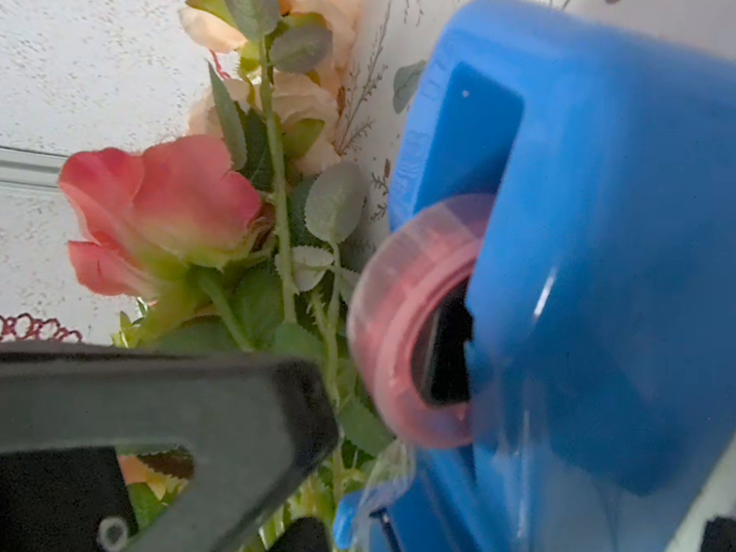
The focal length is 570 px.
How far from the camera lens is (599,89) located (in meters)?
0.06

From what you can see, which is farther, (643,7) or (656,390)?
(643,7)

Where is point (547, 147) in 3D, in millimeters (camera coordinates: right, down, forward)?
(22, -15, 66)

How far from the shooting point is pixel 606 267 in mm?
66

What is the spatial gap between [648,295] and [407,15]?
190mm

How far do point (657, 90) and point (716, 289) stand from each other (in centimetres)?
2.8

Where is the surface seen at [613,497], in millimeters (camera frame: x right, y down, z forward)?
(40, 34, 88)

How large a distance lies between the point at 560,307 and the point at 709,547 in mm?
51

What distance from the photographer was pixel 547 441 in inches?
3.12

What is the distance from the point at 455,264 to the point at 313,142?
219 mm

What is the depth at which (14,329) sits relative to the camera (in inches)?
29.82

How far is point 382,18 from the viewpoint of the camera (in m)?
0.25

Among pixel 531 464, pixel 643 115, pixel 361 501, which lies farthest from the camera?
pixel 361 501

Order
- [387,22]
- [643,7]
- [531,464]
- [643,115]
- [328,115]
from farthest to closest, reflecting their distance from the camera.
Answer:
[328,115] → [387,22] → [643,7] → [531,464] → [643,115]

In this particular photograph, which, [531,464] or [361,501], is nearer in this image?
[531,464]

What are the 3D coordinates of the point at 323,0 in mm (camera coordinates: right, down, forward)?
(-18, -119, 269)

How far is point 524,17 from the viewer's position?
0.08 meters

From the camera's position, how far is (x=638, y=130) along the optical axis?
6.1 centimetres

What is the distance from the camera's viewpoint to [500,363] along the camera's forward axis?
0.08 meters

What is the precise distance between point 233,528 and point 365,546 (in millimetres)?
42

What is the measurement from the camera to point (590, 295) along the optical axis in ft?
0.22

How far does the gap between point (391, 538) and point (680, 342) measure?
70 millimetres

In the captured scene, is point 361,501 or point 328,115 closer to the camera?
point 361,501
